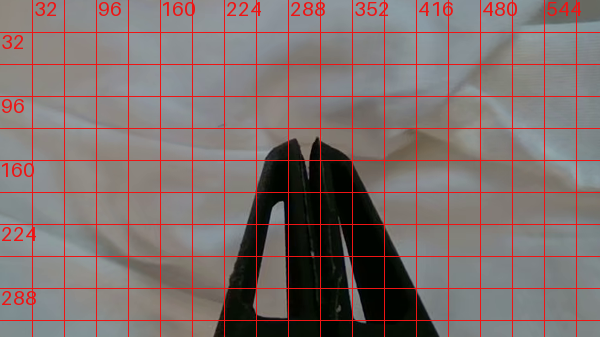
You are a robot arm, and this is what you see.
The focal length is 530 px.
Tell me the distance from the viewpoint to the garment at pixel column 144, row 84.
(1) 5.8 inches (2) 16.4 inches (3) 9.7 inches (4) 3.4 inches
1
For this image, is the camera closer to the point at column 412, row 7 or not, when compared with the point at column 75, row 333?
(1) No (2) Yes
2
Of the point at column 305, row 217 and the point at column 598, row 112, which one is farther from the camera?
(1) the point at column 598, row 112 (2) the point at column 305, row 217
1
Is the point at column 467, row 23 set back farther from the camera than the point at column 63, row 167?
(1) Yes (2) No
2
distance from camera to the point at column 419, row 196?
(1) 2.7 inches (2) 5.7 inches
2
